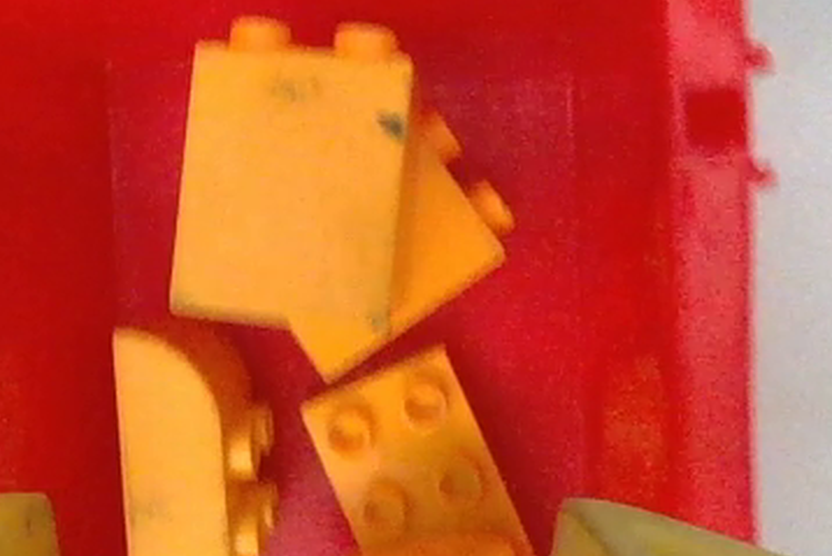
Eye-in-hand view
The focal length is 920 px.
If a tool must reach the yellow brick at x=403, y=452 from the side not facing the yellow-orange lego at x=196, y=440, is that right or left, from the camera's view? -> right
If a scanner swept across the photo starting from its left edge, which would it reach first, the yellow brick at x=403, y=452 or the yellow-orange lego at x=196, y=440? -> the yellow-orange lego
